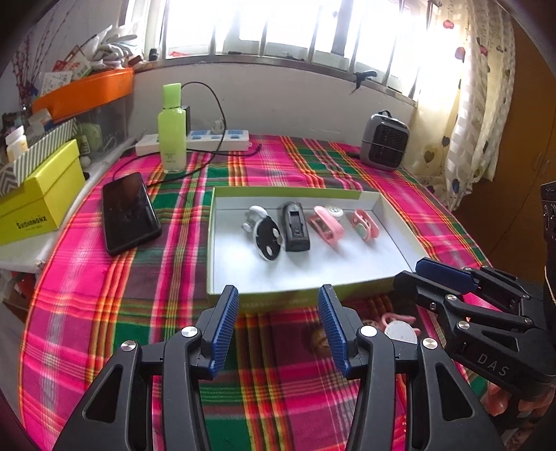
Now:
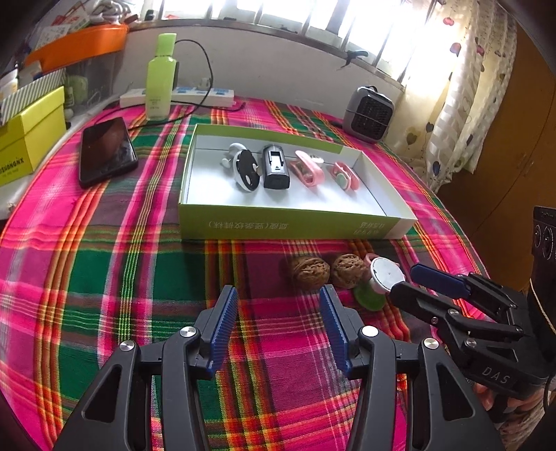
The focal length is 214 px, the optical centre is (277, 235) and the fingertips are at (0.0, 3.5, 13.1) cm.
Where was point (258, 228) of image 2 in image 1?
[282, 303]
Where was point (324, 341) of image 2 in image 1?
[340, 398]
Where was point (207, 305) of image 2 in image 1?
[239, 372]
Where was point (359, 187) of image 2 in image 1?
[379, 234]
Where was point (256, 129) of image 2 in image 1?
[275, 181]
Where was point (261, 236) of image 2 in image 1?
[285, 307]
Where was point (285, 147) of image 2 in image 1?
[304, 201]
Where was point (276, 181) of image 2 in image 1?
[297, 246]
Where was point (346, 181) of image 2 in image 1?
[365, 231]
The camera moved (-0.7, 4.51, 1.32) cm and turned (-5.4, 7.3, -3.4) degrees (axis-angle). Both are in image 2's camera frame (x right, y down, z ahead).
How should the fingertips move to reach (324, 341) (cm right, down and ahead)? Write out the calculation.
Match in image 1: (340, 398)
Lens distortion: too large to triangulate
Depth by eye ≈ 13.2 cm
Right of the camera ≈ 3.2 cm
Down from the camera ≈ 7.3 cm
From the fingertips = (right, down, depth) - fingertips = (3.2, 7.3, 13.2) - (0.0, 3.5, 13.1) = (3.2, 3.8, 0.1) cm
If I closed now, would that point be between the fingertips? no
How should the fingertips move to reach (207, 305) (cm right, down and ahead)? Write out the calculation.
Match in image 1: (239, 372)
Lens distortion: too large to triangulate
Depth by eye ≈ 12.9 cm
Right of the camera ≈ -4.6 cm
Down from the camera ≈ 4.5 cm
From the fingertips = (right, down, depth) - fingertips = (-4.6, 4.5, 12.9) - (0.0, 3.5, 13.1) = (-4.6, 1.0, -0.2) cm
If I closed now, would that point be between the fingertips? maybe
